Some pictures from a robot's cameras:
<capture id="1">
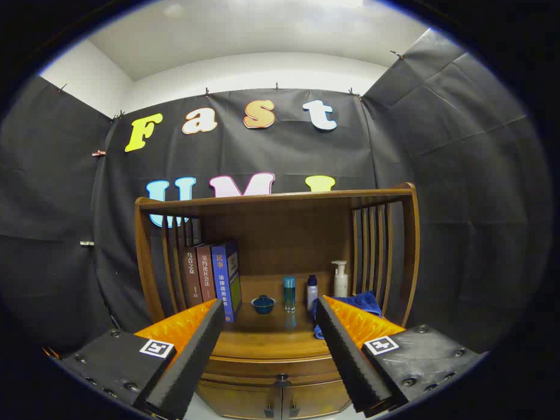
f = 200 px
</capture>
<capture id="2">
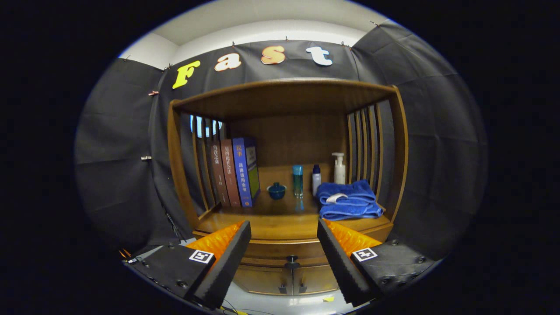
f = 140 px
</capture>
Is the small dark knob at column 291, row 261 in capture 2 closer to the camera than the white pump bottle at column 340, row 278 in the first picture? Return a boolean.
True
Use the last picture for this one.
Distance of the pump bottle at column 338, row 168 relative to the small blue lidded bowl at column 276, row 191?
24.3 cm
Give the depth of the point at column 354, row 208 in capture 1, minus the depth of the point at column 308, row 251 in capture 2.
30.4 cm
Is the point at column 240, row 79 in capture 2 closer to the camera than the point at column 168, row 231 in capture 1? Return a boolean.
False
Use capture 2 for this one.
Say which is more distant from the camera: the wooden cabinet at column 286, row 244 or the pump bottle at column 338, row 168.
The pump bottle
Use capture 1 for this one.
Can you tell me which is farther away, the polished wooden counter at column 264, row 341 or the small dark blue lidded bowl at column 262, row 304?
The small dark blue lidded bowl
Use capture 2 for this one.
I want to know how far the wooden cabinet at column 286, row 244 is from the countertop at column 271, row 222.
10.0 cm
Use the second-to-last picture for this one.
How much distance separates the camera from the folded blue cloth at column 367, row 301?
42.0 cm
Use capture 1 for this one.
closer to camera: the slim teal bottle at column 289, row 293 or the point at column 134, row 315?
The slim teal bottle at column 289, row 293
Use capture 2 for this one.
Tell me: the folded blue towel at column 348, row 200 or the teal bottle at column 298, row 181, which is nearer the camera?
The folded blue towel
